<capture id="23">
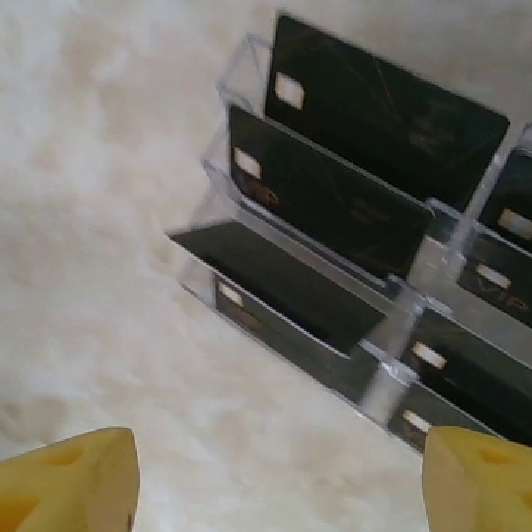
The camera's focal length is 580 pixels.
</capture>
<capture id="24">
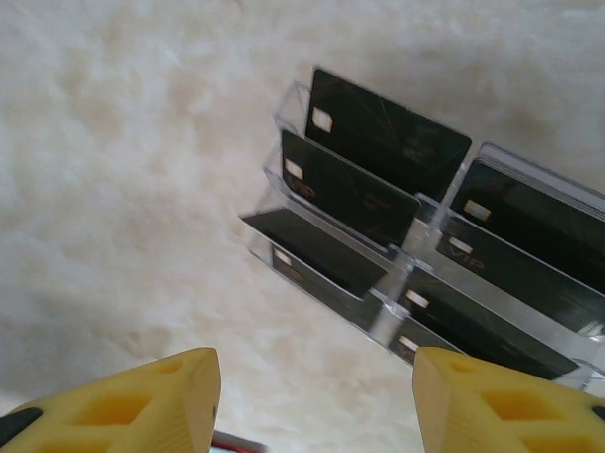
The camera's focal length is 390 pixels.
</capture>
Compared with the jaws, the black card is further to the right in the image.
